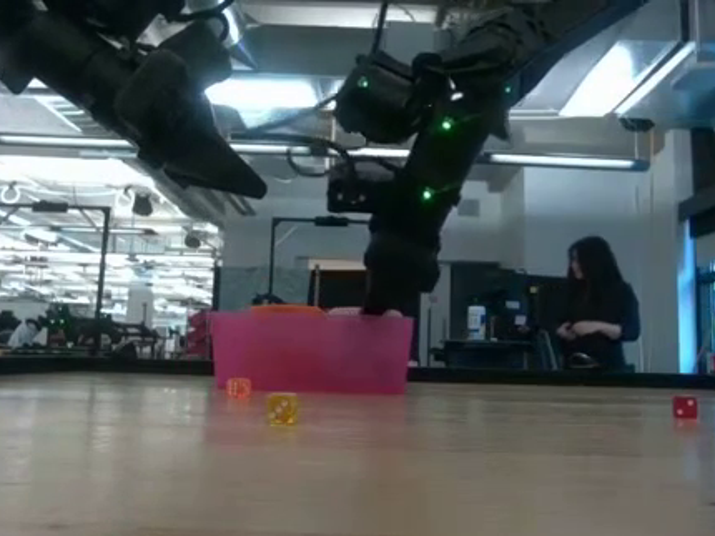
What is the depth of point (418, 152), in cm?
46.6
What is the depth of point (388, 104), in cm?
46.4
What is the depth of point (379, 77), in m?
0.47
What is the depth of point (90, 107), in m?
0.41
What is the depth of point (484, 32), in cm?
44.1
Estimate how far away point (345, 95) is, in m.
0.48
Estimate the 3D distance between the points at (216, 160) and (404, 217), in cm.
16.4
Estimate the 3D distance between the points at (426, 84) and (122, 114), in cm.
25.5
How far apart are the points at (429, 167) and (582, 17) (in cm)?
17.2
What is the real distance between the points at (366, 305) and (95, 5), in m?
0.32
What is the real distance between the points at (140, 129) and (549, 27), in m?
0.33
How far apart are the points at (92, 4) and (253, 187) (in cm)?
18.3
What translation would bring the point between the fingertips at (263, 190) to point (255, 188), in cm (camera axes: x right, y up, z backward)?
-0.5, -0.1, 1.1
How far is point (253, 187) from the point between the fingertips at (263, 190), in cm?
1.3
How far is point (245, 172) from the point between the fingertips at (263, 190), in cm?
2.2
